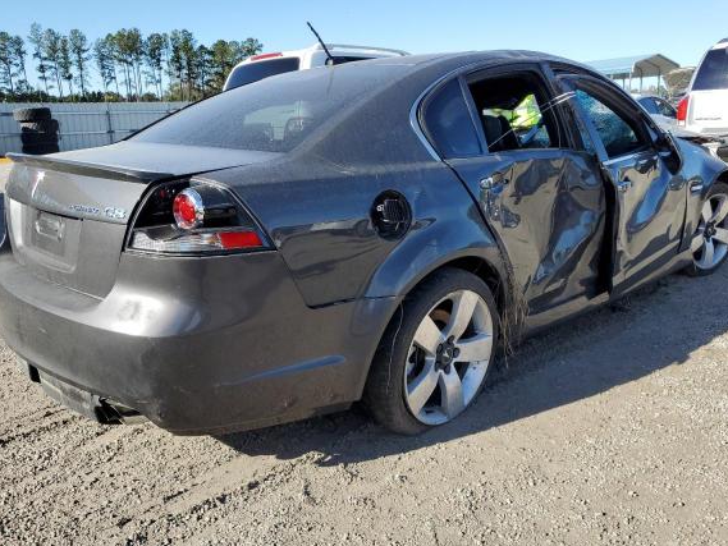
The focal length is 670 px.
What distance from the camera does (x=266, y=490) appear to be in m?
2.53

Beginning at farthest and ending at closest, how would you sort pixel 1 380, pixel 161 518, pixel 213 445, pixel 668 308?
1. pixel 668 308
2. pixel 1 380
3. pixel 213 445
4. pixel 161 518

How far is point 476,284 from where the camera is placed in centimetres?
292

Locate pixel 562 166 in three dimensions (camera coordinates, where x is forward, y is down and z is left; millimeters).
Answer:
(3337, -532, -994)

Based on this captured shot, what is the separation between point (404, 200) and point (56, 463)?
1.76m

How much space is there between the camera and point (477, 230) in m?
2.87

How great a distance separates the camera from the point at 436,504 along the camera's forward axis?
2.45m

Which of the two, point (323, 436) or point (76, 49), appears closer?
point (323, 436)

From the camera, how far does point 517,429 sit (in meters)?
2.96

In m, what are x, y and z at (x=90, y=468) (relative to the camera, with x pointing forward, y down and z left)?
(2.68, 0.78, 1.10)

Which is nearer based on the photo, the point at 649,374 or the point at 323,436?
the point at 323,436

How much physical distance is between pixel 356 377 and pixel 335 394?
0.10 m

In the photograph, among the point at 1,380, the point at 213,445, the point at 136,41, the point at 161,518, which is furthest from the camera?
the point at 136,41

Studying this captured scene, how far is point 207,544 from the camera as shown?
2.25 m

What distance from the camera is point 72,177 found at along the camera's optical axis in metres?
2.45

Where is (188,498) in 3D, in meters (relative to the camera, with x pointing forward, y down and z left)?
(2.49, 0.84, 0.65)

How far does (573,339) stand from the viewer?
3.96 metres

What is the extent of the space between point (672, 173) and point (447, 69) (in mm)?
1947

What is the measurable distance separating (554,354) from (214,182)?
2324mm

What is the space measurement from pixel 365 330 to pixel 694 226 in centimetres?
315

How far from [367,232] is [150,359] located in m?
0.88

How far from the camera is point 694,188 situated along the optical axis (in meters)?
4.48

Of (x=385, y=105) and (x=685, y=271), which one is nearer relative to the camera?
(x=385, y=105)
